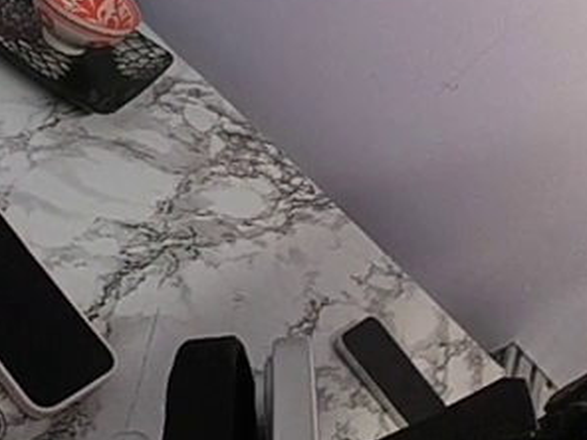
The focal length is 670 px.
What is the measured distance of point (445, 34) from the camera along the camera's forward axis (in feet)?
2.410

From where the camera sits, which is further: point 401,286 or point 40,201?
point 401,286

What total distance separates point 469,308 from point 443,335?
5.15 inches

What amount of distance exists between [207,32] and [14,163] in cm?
44.1

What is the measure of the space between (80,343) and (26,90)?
27.0 centimetres

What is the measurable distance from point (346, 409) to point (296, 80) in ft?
1.465

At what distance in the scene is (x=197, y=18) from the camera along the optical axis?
33.67 inches

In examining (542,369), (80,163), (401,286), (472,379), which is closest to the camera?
(80,163)

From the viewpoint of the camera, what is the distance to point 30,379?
1.149 feet

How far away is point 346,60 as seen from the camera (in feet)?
2.597

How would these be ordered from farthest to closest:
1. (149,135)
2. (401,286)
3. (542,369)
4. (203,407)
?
1. (542,369)
2. (401,286)
3. (149,135)
4. (203,407)

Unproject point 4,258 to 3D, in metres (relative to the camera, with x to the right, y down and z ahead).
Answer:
(-0.181, 0.026, 0.394)

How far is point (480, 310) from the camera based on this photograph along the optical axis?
0.811 meters

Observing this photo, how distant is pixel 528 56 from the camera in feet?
2.308

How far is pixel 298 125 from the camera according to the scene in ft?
2.758

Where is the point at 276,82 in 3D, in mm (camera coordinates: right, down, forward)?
(-21, -174, 836)

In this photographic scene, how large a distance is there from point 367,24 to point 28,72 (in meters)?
0.404

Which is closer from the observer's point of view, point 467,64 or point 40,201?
point 40,201

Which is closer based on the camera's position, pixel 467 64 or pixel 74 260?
pixel 74 260

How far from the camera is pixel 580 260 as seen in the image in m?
0.743

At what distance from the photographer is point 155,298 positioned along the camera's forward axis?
477mm

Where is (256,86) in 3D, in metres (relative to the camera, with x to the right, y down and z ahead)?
(-0.047, -0.172, 0.849)

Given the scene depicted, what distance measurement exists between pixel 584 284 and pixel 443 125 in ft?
0.836
